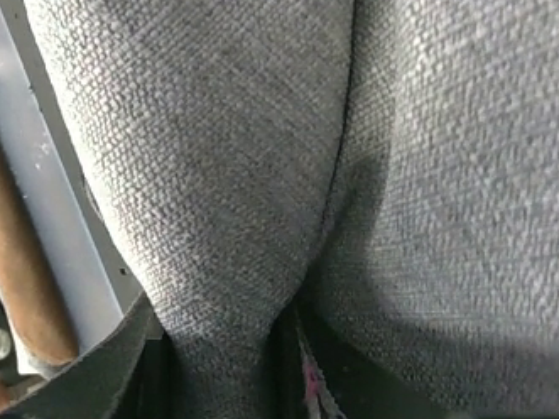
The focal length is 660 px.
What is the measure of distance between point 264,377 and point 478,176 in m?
0.06

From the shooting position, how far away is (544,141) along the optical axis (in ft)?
0.26

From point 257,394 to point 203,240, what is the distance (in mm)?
34

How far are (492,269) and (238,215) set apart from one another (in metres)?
0.04

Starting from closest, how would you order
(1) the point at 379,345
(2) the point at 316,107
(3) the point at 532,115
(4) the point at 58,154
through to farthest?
(3) the point at 532,115
(2) the point at 316,107
(1) the point at 379,345
(4) the point at 58,154

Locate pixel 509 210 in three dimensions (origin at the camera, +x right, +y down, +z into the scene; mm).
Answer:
(29, 0, 86)

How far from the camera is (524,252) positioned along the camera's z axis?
0.281ft

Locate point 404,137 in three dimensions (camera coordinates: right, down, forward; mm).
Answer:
(18, -10, 98)

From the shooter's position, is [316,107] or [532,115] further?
[316,107]

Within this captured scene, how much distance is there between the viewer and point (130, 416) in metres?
0.08

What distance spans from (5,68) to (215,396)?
0.32 meters

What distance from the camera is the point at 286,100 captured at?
96 millimetres

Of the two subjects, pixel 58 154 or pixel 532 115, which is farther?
pixel 58 154

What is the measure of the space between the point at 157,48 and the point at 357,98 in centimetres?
3.1

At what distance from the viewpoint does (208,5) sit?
0.09 m

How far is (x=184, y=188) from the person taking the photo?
0.10 metres

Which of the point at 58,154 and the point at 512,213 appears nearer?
the point at 512,213

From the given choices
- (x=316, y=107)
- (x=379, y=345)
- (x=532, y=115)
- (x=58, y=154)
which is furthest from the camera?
(x=58, y=154)

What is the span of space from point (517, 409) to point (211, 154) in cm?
5.8

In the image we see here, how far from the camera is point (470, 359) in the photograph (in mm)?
103

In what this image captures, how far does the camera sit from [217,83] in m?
0.09

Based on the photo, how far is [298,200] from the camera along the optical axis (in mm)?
107

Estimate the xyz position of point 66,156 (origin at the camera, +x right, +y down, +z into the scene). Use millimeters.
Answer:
(-99, -25, 302)
